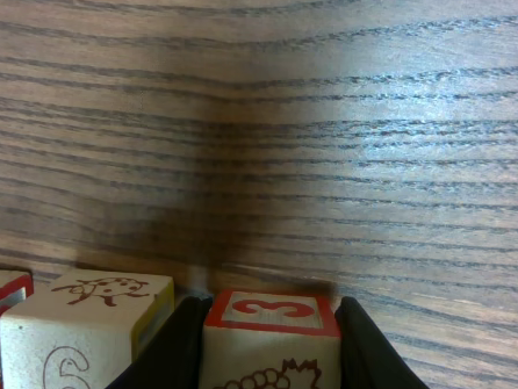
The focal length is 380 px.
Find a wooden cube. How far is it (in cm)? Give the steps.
Pixel: (271, 332)
Endpoints: (203, 343), (339, 343)
Size in the image = 339 - 203 = 136 px
Actual size ≈ 2.8 cm
Distance = focal length · actual size / size in the image = 380 · 2.8 / 136 = 7.8 cm
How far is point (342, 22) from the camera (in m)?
0.10
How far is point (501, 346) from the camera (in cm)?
10.4
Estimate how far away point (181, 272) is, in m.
0.11
